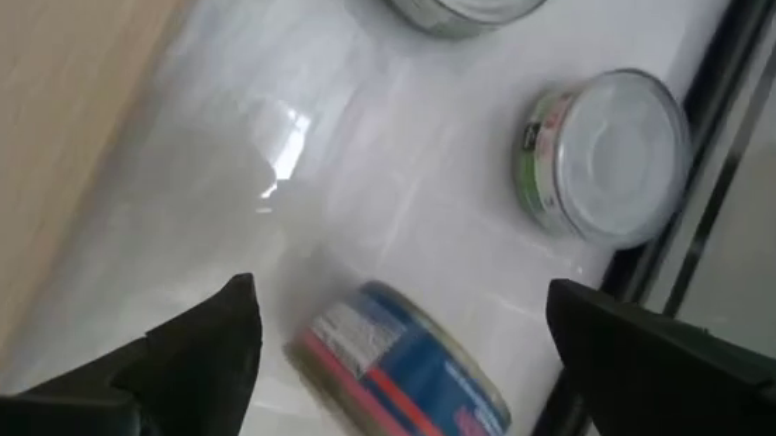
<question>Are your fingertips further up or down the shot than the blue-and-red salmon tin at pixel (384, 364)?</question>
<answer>up</answer>
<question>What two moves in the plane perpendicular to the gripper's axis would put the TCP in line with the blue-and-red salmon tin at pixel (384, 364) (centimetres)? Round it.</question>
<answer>1 to the left, 4 down</answer>
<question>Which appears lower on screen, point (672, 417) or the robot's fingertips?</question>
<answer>point (672, 417)</answer>
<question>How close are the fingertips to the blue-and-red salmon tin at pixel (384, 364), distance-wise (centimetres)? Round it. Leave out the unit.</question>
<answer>4</answer>
